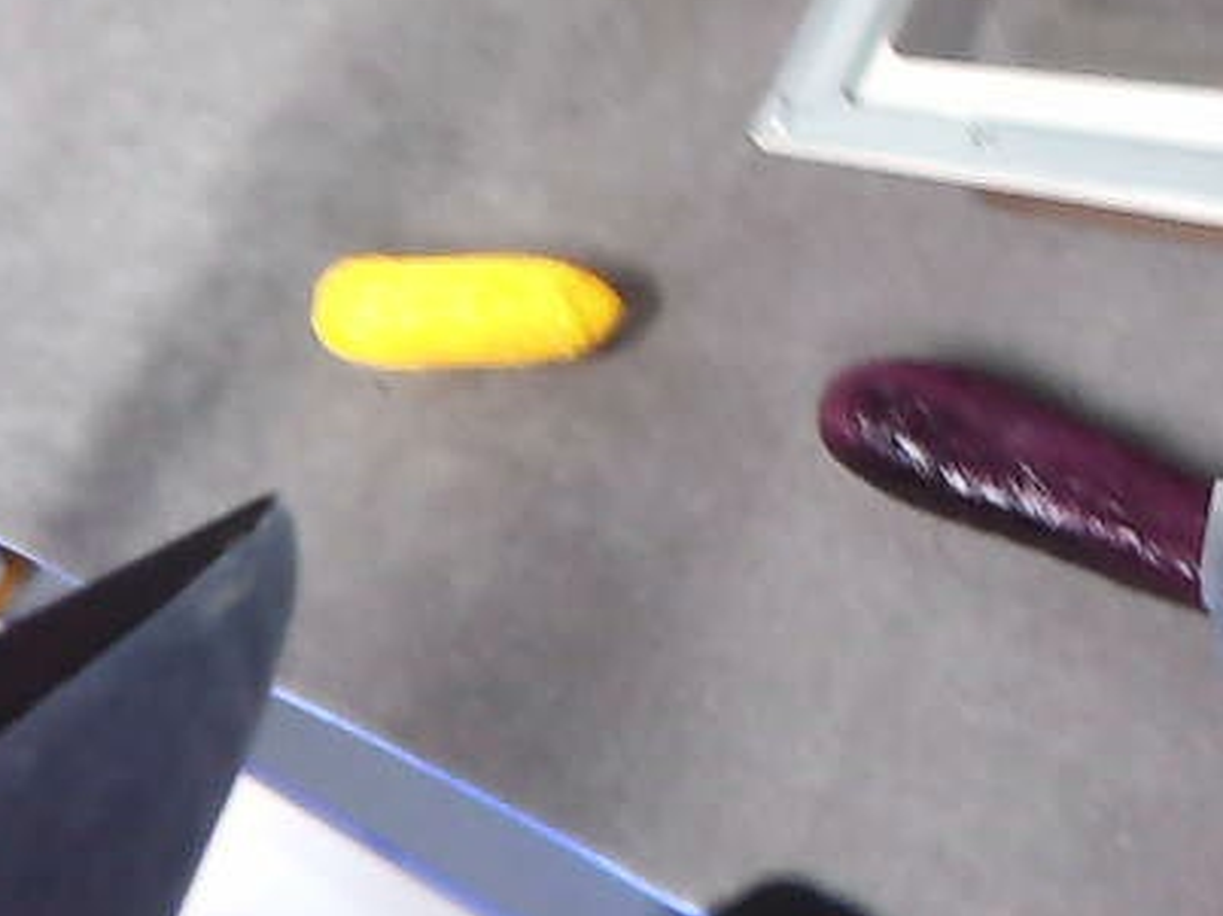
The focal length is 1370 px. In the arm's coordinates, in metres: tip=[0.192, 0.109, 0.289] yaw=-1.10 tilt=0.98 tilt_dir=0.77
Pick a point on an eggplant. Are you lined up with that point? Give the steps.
Eggplant: pixel (1020, 479)
Spot straight below the gripper: (1181, 888)
Gap right in the image ~ -0.024 m
Gap up in the image ~ 0.103 m
Image right, in the arm's axes = (cos(yaw), sin(yaw)) = (cos(-1.10), sin(-1.10)) = (0.454, -0.891)
Image up, in the arm's axes = (-sin(yaw), cos(yaw)) = (0.891, 0.454)
Move = gap right * image right + gap up * image up = -0.024 * (0.454, -0.891) + 0.103 * (0.891, 0.454) = (0.081, 0.068) m
Goal = tip + move = (0.192, 0.109) + (0.081, 0.068) = (0.273, 0.177) m
Length of the move = sqrt(0.081**2 + 0.068**2) = 0.106 m
Lined up (within 0.02 m)? 0.106 >= 0.02, so no
